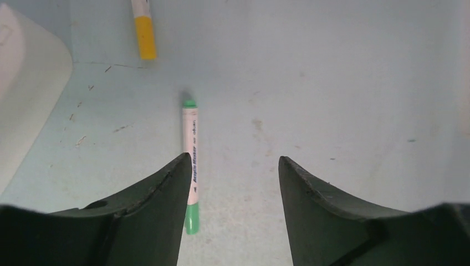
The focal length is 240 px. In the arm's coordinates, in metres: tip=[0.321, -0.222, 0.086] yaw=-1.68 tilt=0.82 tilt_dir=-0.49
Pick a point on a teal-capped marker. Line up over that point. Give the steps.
Teal-capped marker: pixel (190, 107)
Going straight down, the gripper lands at: (203, 143)
Error right in the picture ≈ -0.012 m
Error up in the picture ≈ 0.033 m
Picture right, in the arm's axes = (cos(yaw), sin(yaw)) = (cos(-1.68), sin(-1.68)) = (-0.109, -0.994)
Picture up, in the arm's axes = (-sin(yaw), cos(yaw)) = (0.994, -0.109)
Move = error right × picture right + error up × picture up = -0.012 × (-0.109, -0.994) + 0.033 × (0.994, -0.109) = (0.034, 0.008) m
New position = tip + move = (0.321, -0.222) + (0.034, 0.008) = (0.355, -0.214) m
Distance to move = √(0.034² + 0.008²) = 0.035 m
Lined up before moving (within 0.02 m)? 0.035 ≥ 0.02, so no
